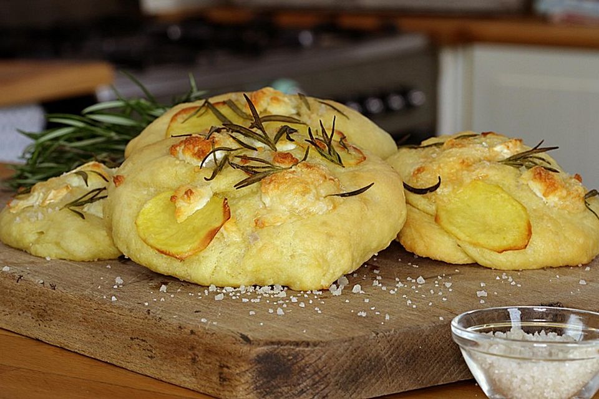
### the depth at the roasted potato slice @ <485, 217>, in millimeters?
622 mm

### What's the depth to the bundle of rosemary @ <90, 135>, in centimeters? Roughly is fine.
79 cm

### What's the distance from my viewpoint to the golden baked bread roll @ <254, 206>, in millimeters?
597 mm

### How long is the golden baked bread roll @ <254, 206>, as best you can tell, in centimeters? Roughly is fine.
13 cm

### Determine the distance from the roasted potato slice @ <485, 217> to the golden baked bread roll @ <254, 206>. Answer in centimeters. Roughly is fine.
10 cm

